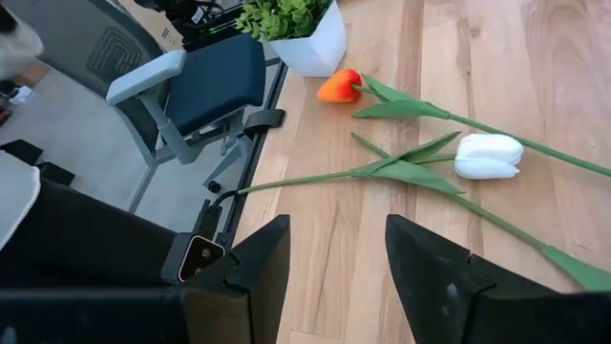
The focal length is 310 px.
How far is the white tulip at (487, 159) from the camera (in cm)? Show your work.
True size ~ 3.4 cm
Edge pixels: (487, 178), (489, 134)
Size in the image = sqrt((489 - 487)**2 + (178 - 134)**2) = 44 px
Distance = focal length * true size / size in the image = 310 * 3.4 / 44 = 24.0 cm
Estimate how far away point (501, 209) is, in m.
0.225
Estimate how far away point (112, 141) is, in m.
2.499
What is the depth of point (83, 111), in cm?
318.2
